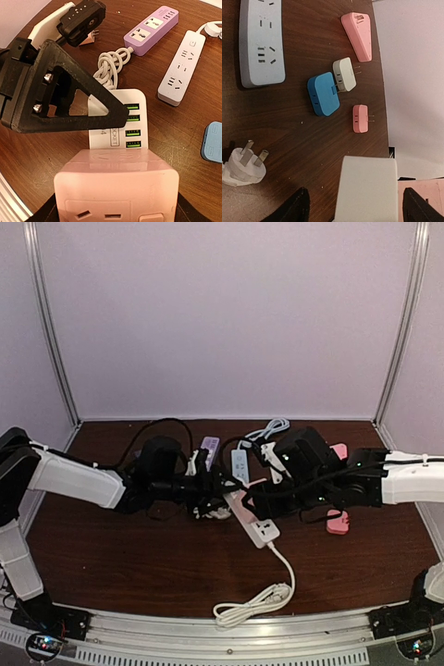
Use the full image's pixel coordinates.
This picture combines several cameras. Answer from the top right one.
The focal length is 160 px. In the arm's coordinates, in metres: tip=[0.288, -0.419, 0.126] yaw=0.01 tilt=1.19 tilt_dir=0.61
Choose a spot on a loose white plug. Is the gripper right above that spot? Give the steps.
Loose white plug: pixel (244, 166)
Going straight down, the gripper lands at: (259, 168)
Error right in the image: about -0.037 m
Error up in the image: about 0.012 m
Image right, in the arm's axes = (cos(yaw), sin(yaw)) = (cos(0.01), sin(0.01)) = (1.000, 0.010)
Image up, in the arm's axes = (-sin(yaw), cos(yaw)) = (-0.010, 1.000)
Move = error right * image right + error up * image up = -0.037 * (1.000, 0.010) + 0.012 * (-0.010, 1.000) = (-0.037, 0.012) m
Target = tip + move = (0.288, -0.419) + (-0.037, 0.012) = (0.251, -0.407) m
Length of the move = sqrt((-0.037)^2 + 0.012^2) = 0.039 m
Lined up (within 0.02 m)? 0.039 >= 0.02, so no
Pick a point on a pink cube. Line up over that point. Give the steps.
Pink cube: pixel (434, 196)
Going straight down, the gripper lands at: (259, 168)
Error right in the image: about 0.042 m
Error up in the image: about -0.012 m
Image right, in the arm's axes = (cos(yaw), sin(yaw)) = (cos(0.01), sin(0.01)) = (1.000, 0.010)
Image up, in the arm's axes = (-sin(yaw), cos(yaw)) = (-0.010, 1.000)
Move = error right * image right + error up * image up = 0.042 * (1.000, 0.010) + (-0.012) * (-0.010, 1.000) = (0.042, -0.012) m
Target = tip + move = (0.288, -0.419) + (0.042, -0.012) = (0.330, -0.431) m
Length of the move = sqrt(0.042^2 + (-0.012)^2) = 0.044 m
Already lined up (within 0.02 m)? 0.044 >= 0.02, so no
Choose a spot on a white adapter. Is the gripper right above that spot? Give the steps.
White adapter: pixel (344, 74)
Going straight down, the gripper lands at: (259, 168)
Error right in the image: about 0.153 m
Error up in the image: about 0.157 m
Image right, in the arm's axes = (cos(yaw), sin(yaw)) = (cos(0.01), sin(0.01)) = (1.000, 0.010)
Image up, in the arm's axes = (-sin(yaw), cos(yaw)) = (-0.010, 1.000)
Move = error right * image right + error up * image up = 0.153 * (1.000, 0.010) + 0.157 * (-0.010, 1.000) = (0.151, 0.159) m
Target = tip + move = (0.288, -0.419) + (0.151, 0.159) = (0.439, -0.260) m
Length of the move = sqrt(0.151^2 + 0.159^2) = 0.219 m
Lined up (within 0.02 m)? 0.219 >= 0.02, so no
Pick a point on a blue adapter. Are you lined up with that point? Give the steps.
Blue adapter: pixel (323, 93)
Going straight down, the gripper lands at: (259, 168)
Error right in the image: about 0.092 m
Error up in the image: about 0.104 m
Image right, in the arm's axes = (cos(yaw), sin(yaw)) = (cos(0.01), sin(0.01)) = (1.000, 0.010)
Image up, in the arm's axes = (-sin(yaw), cos(yaw)) = (-0.010, 1.000)
Move = error right * image right + error up * image up = 0.092 * (1.000, 0.010) + 0.104 * (-0.010, 1.000) = (0.091, 0.105) m
Target = tip + move = (0.288, -0.419) + (0.091, 0.105) = (0.379, -0.314) m
Length of the move = sqrt(0.091^2 + 0.105^2) = 0.139 m
Lined up (within 0.02 m)? 0.139 >= 0.02, so no
